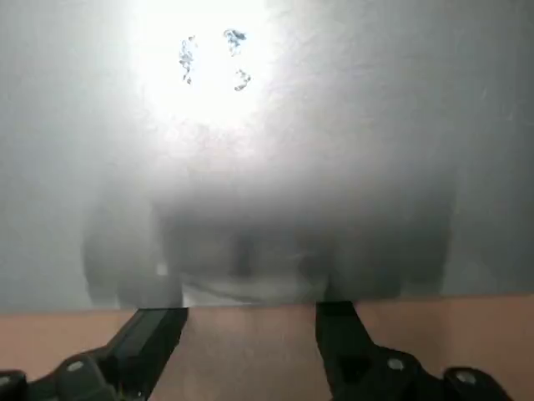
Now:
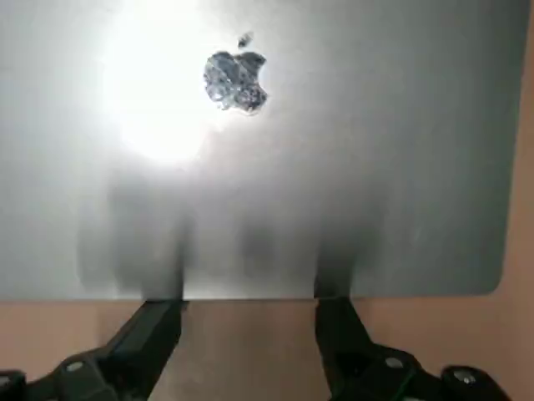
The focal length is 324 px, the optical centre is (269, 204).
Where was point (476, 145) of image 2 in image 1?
out of view
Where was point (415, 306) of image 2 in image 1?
out of view
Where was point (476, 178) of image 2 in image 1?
out of view
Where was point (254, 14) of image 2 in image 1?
out of view
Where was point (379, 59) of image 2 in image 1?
out of view
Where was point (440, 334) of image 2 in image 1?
out of view
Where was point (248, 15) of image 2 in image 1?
out of view
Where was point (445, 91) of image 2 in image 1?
out of view
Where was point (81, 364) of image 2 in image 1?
on the gripper
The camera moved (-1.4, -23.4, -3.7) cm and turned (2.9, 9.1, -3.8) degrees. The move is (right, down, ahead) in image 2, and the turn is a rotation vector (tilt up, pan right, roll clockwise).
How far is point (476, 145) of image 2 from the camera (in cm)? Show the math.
Same point in image 1: out of view, so can't triangulate
Depth ≈ 17.1 cm
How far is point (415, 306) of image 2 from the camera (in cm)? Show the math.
Same point in image 1: out of view, so can't triangulate
Depth ≈ 17.2 cm
